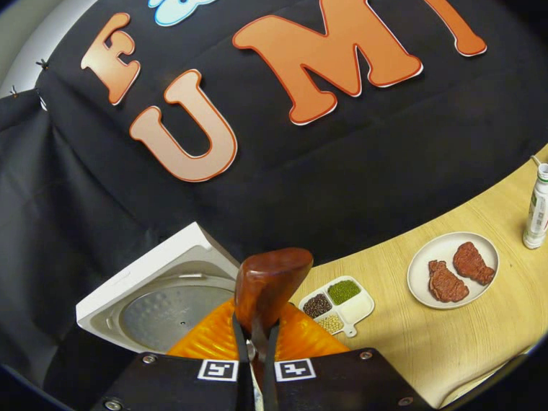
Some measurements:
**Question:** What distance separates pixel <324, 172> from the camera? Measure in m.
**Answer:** 0.593

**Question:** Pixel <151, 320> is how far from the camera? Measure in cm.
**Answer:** 23.2

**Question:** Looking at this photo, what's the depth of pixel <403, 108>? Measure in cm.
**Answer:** 45.1

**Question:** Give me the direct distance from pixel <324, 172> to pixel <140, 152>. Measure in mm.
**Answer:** 589

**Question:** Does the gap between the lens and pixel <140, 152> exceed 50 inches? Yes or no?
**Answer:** No.

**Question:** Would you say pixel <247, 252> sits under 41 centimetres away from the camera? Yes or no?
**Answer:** No.

